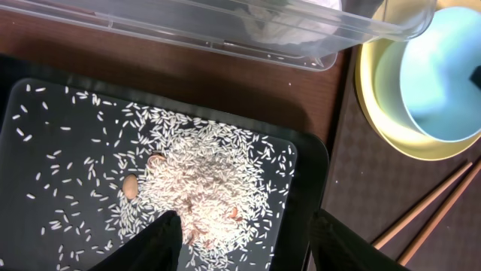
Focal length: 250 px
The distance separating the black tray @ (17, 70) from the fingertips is 20.0 centimetres.
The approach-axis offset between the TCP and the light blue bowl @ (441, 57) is 20.1 centimetres.
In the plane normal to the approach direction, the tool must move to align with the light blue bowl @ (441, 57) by 21.4 centimetres to the right and 3.3 centimetres up.
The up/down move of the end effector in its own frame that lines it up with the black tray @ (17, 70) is 3.7 centimetres up.
